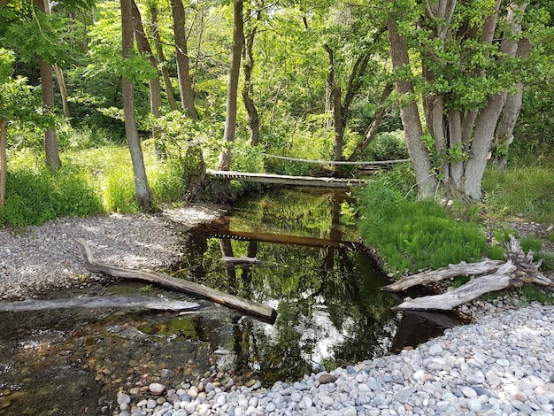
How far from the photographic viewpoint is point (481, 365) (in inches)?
112

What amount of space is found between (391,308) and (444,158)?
3.47 meters

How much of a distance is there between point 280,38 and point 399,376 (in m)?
11.3

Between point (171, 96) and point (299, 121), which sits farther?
point (299, 121)

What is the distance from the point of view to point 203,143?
27.5 ft

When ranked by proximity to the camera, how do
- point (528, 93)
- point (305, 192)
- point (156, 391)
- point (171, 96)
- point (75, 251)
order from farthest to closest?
point (305, 192)
point (171, 96)
point (528, 93)
point (75, 251)
point (156, 391)

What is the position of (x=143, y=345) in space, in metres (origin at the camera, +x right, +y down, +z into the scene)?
(-1.30, 1.34, 3.54)

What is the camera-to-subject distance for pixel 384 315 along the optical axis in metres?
4.33

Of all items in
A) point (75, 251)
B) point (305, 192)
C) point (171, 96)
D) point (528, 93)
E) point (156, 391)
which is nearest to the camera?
point (156, 391)

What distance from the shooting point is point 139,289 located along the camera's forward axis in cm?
470

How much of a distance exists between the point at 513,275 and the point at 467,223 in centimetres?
165

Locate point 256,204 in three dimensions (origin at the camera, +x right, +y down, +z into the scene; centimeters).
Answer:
(-59, -9, 1031)

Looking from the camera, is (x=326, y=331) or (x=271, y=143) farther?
(x=271, y=143)

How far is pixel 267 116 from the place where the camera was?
13.1m

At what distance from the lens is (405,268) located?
5223mm

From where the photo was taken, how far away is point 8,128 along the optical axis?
620cm

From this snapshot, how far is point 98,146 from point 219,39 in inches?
246

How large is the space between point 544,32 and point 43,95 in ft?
27.6

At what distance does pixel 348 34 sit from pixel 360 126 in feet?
30.9

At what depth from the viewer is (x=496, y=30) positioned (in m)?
6.48

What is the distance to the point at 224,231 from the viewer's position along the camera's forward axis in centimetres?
771

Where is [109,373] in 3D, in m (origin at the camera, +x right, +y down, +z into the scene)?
(-1.44, 1.42, 3.12)

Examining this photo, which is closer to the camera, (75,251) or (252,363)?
(252,363)
